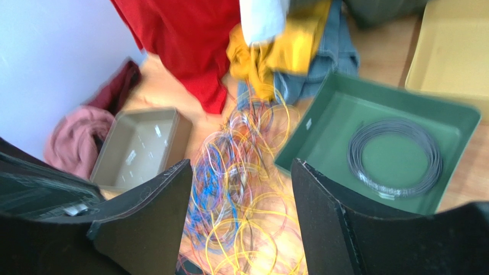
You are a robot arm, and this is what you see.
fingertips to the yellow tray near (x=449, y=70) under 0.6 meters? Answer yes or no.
yes

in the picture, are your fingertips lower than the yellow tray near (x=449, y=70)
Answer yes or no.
yes

